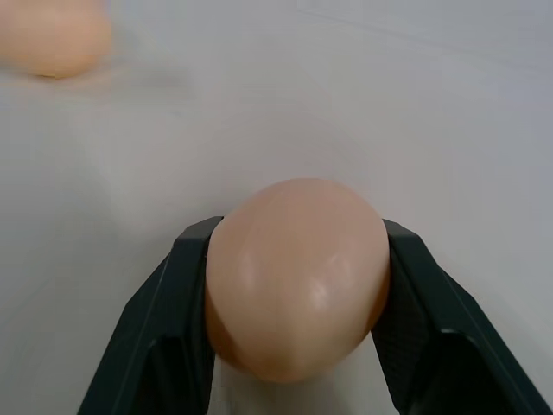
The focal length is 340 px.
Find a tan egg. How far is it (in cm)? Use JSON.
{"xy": [298, 268], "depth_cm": 6.2}
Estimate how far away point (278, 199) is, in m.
0.074
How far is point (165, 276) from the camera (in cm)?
6.5
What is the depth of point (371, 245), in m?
0.069
